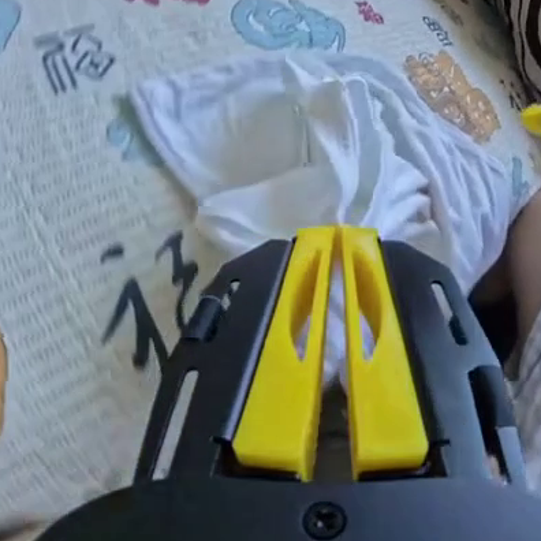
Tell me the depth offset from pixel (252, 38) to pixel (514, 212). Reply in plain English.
The depth of pixel (514, 212) minus the depth of pixel (252, 38) comes out to 14.1 cm.
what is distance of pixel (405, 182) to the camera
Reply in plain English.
The estimated depth of pixel (405, 182) from the camera is 52.8 cm.
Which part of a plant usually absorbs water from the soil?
The roots usually absorb water from the soil.
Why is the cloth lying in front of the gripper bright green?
The cloth is not green; it is white.
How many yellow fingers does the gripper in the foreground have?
Two fingers
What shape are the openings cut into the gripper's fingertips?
They are elongated, rounded openings, a bit like teardrops.
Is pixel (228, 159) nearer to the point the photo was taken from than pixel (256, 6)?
Yes.
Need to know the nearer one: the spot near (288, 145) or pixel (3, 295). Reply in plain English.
Out of the spot near (288, 145) and pixel (3, 295), closest to the camera is pixel (3, 295).
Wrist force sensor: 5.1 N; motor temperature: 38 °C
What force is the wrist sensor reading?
The wrist force sensor reads 5.1 N.
